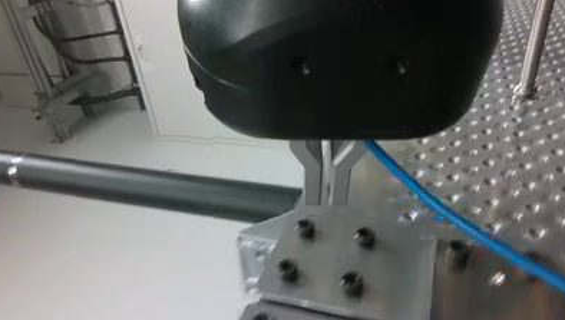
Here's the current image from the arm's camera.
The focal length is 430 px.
Prompt: Is the screwed metal bracket seen at 357,263 less than 10 cm out from the lens? Reply YES or NO. If something is missing from the image, reply "absent".
Response: NO.

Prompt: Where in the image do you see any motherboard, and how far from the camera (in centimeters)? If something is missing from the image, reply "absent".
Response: absent

Prompt: Distance from pixel 95,35 to the upright post seen at 534,36? Roughly is fine. If something is missing from the image, reply "absent".
Response: Approximately 184 cm.

